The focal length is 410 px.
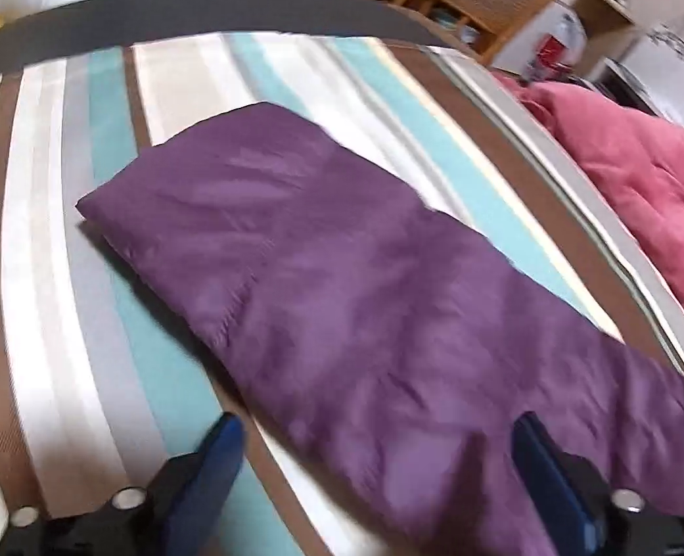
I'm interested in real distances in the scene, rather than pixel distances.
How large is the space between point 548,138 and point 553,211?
0.101 metres

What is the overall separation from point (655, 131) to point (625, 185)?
0.837 feet

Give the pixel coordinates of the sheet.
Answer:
(48, 267)

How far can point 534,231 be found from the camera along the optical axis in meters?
0.186

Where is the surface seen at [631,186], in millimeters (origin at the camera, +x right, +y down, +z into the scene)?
(302, -105, 340)

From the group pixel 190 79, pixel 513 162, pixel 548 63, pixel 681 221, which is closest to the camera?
pixel 190 79

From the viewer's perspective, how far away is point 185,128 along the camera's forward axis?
145mm

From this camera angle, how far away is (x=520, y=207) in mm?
193

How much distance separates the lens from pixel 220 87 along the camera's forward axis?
16.8 cm

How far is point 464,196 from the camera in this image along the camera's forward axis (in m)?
0.180

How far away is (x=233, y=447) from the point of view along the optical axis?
9.0 cm

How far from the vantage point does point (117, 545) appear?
0.158 ft

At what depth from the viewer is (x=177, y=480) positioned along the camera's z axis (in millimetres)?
68

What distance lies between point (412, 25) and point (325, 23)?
101mm

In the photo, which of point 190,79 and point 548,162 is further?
point 548,162

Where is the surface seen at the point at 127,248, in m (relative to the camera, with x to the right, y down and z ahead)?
(-0.062, -0.009, 0.105)

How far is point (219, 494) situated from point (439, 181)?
156 mm

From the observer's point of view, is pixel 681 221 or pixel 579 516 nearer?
pixel 579 516
